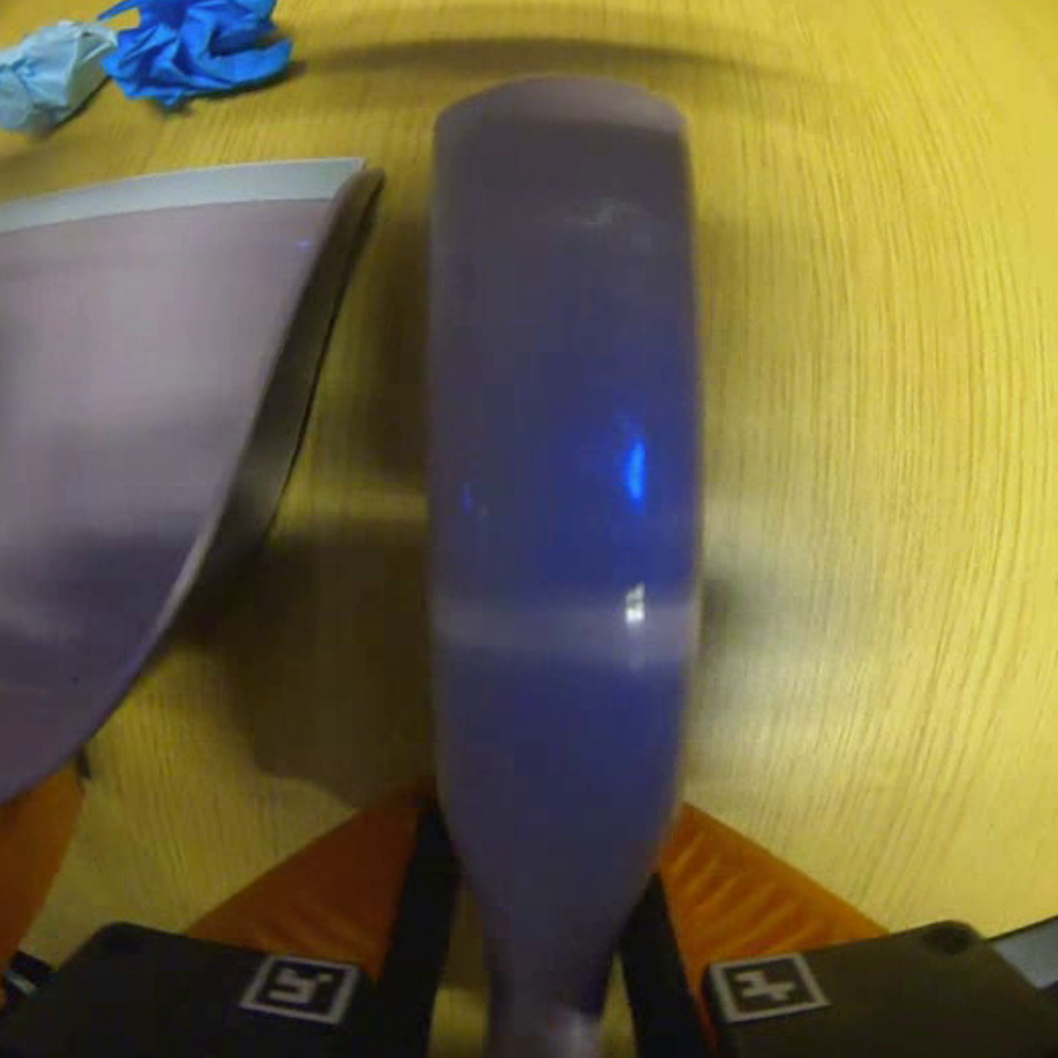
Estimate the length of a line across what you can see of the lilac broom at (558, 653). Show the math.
Physical size: about 3.6 cm
Opposite edges: (434, 653), (694, 653)
Size in the image = 694 - 434 = 260 px
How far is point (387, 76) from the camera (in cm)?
11.2
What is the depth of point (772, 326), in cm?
12.0
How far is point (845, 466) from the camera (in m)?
0.123
